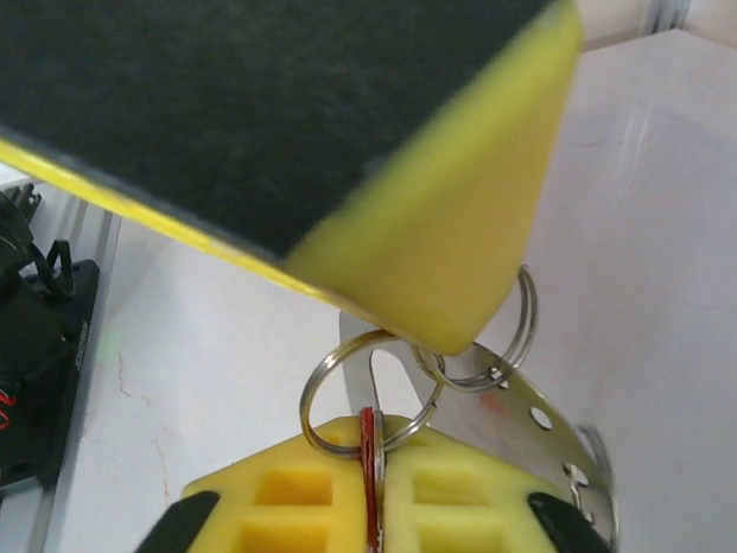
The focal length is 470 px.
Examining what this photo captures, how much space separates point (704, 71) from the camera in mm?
502

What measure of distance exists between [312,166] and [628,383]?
0.276 m

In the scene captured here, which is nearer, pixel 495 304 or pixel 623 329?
pixel 495 304

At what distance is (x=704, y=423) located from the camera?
23.5 centimetres

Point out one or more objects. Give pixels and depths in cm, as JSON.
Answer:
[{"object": "red key", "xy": [369, 464], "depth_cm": 7.1}]

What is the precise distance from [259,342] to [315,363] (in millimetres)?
46

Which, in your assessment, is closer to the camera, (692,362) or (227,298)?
(692,362)

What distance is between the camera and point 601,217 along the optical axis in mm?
357

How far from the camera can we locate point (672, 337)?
10.74 inches

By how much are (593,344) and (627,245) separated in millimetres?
98

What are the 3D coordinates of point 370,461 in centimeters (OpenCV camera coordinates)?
(0.0, 2.8, 7.1)

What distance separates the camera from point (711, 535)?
0.658ft

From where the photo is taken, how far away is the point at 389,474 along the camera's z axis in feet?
0.227

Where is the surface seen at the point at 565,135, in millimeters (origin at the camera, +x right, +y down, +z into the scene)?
(190, -136, 447)

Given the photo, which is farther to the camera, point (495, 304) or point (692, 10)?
point (692, 10)

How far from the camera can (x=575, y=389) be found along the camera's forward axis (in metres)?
0.258

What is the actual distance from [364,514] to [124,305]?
1.174 feet

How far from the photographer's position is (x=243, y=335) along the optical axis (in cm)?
32.3
